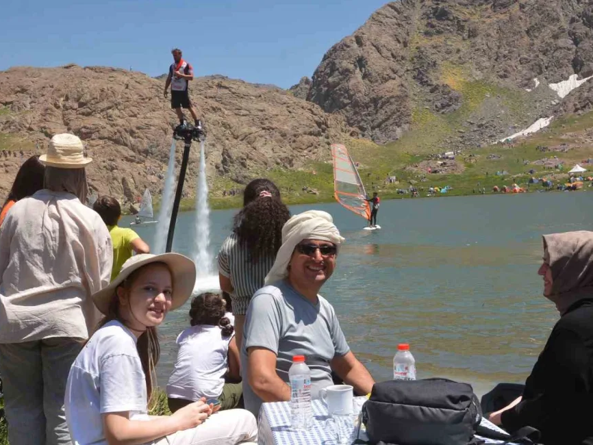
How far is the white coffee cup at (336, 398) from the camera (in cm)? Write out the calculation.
Edges: (322, 398), (353, 398)
True span ≈ 16.5 cm
Span in pixels = 353 − 322 = 31 px
Focal length ≈ 710 px
Depth = focal length × true span ÷ span in pixels = 710 × 16.5 ÷ 31 = 377.9 cm
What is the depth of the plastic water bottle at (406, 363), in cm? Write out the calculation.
Edges: (404, 342), (404, 379)
True span ≈ 22.3 cm
Span in pixels = 379 − 342 = 37 px
Depth = focal length × true span ÷ span in pixels = 710 × 22.3 ÷ 37 = 427.9 cm
